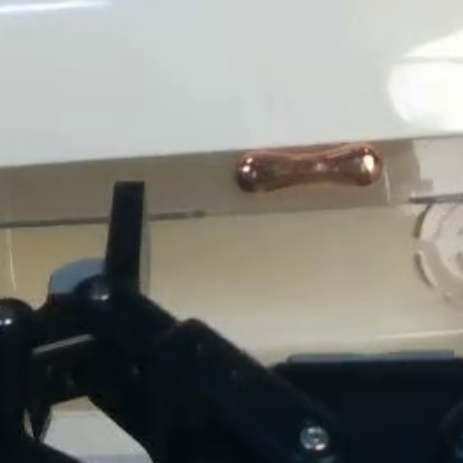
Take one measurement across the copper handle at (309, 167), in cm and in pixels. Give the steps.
Physical size ~ 4.3 cm
Opposite edges: (236, 172), (380, 163)
Size in pixels = sqrt((380 - 236)**2 + (172 - 163)**2) = 144 px
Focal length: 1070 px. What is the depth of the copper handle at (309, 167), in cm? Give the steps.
Distance from the camera = focal length * physical size / size in pixels = 1070 * 4.3 / 144 = 32.0 cm
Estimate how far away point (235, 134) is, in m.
0.317
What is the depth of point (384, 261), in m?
0.563
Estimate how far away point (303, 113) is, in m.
0.315
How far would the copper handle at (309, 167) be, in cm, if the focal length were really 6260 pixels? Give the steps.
Distance from the camera = focal length * physical size / size in pixels = 6260 * 4.3 / 144 = 186.9 cm
